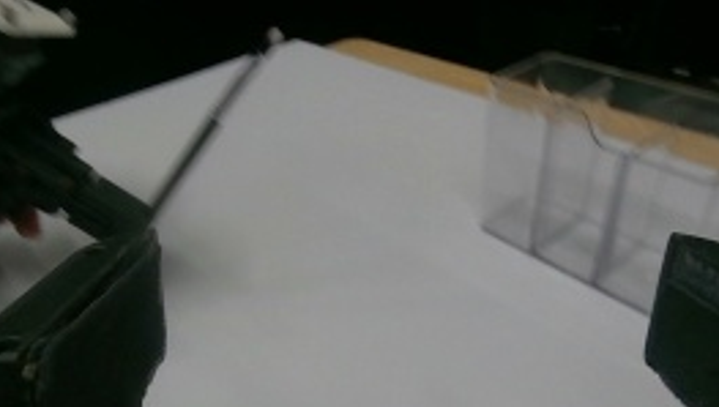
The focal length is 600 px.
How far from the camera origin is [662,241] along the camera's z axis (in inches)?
11.71

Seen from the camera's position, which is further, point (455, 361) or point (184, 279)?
point (184, 279)

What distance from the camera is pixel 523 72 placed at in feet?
1.162

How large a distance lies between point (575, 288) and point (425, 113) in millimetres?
255

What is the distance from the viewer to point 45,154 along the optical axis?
1.024 ft

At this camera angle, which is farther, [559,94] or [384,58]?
[384,58]

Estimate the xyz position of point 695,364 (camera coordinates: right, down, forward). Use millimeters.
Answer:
(46, 22, 81)

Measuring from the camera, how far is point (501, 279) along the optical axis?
1.142 feet

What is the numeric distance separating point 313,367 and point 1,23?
0.715 ft

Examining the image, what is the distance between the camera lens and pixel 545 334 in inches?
12.21

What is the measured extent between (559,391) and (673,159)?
146mm

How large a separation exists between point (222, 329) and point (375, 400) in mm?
98

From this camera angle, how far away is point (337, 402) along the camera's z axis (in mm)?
278

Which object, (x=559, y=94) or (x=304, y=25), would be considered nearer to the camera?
(x=559, y=94)

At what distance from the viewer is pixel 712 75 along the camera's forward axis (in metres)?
2.110

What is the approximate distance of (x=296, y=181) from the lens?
0.455 meters

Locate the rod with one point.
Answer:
(206, 135)

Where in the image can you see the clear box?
(616,173)

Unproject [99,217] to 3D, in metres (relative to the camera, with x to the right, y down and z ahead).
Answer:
(-0.135, 0.007, 0.304)
